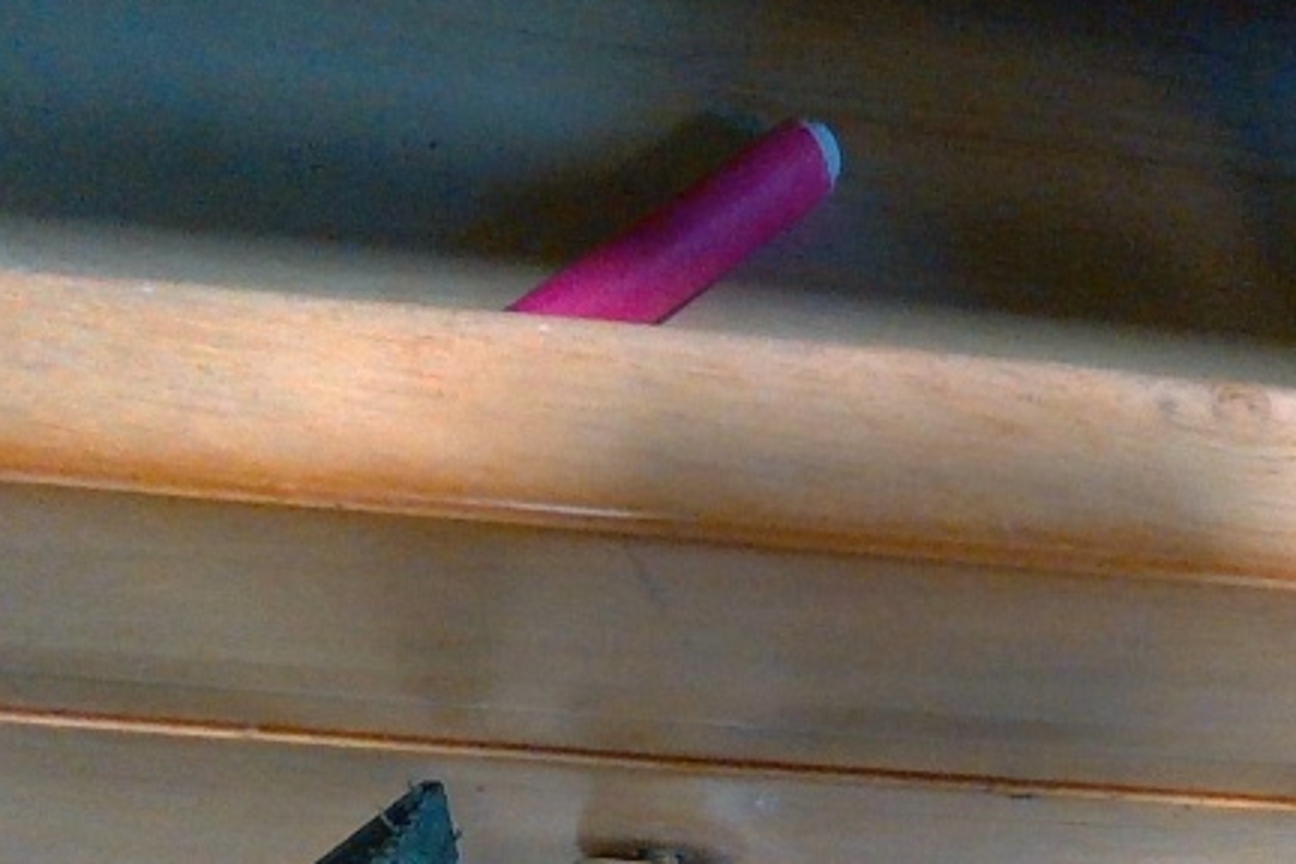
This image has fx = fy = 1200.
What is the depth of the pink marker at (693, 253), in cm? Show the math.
Physical size: about 1.4 cm
Edge pixels: (664, 208), (713, 283)
Size in the image = sqrt((713 - 664)^2 + (283 - 208)^2) = 90 px
Depth = focal length * physical size / size in the image = 1200 * 1.4 / 90 = 18.7 cm
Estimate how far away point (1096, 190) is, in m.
0.216
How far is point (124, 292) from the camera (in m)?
0.063
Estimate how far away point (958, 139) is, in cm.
21.7
